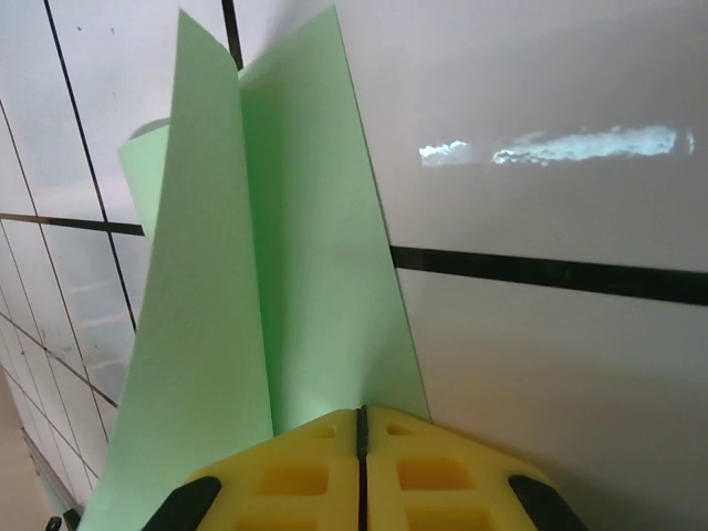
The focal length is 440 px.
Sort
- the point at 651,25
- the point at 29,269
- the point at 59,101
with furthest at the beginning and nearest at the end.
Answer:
the point at 29,269 > the point at 59,101 > the point at 651,25

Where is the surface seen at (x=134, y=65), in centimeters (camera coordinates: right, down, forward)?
(-6.0, -5.6, 11.9)

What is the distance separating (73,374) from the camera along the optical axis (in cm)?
28.3

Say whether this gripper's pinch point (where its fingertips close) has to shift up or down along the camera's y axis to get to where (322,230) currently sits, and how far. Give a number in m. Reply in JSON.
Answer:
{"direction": "up", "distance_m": 0.042}

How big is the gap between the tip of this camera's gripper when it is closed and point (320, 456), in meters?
0.025

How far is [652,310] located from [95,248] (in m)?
0.195

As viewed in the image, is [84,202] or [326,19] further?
[84,202]

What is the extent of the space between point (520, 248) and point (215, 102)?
0.202 feet

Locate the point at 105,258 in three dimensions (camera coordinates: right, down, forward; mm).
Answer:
(-102, -5, 178)

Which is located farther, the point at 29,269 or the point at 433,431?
the point at 29,269

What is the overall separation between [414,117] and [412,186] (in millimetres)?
11

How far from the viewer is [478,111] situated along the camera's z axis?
0.060 m

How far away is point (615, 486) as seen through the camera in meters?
0.062

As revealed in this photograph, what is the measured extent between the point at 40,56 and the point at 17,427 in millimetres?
637

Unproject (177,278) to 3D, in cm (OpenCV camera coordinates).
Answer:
(-3.4, 0.2, 8.5)

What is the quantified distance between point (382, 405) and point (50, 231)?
0.214 metres

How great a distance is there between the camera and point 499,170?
61 mm

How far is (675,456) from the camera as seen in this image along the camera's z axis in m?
0.056

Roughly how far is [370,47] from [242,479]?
69 millimetres

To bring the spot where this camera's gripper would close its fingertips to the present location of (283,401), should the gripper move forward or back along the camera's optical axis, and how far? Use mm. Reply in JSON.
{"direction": "forward", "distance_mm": 22}

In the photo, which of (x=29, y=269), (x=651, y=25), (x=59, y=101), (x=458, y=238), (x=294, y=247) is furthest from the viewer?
(x=29, y=269)

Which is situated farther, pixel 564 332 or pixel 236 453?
pixel 236 453

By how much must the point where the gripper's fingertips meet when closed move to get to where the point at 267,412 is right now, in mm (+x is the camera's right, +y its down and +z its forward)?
(-24, 2, 19)

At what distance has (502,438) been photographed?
73 mm

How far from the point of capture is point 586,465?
64 millimetres

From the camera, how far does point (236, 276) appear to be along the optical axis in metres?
0.094

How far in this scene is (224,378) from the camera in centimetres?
9.7
